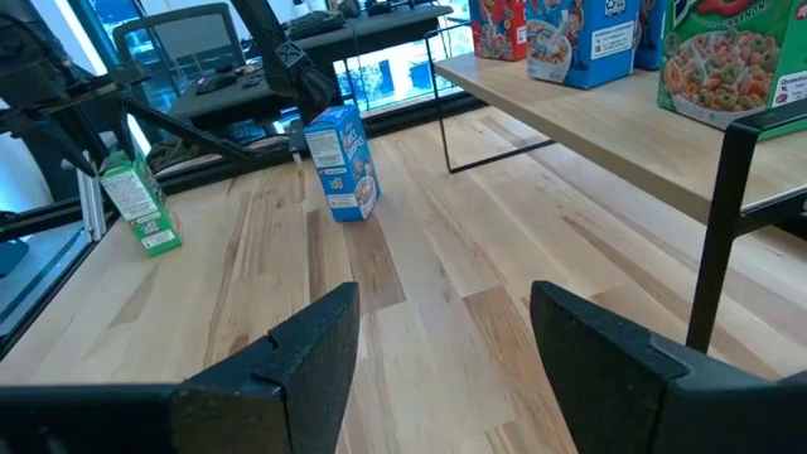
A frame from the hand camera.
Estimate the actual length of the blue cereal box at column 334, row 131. 0.133 m
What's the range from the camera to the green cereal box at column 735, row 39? 0.182 m
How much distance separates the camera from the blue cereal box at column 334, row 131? 0.443 m
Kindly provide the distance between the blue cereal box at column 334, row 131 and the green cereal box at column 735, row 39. 0.347 m
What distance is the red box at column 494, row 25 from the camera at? 0.412 m
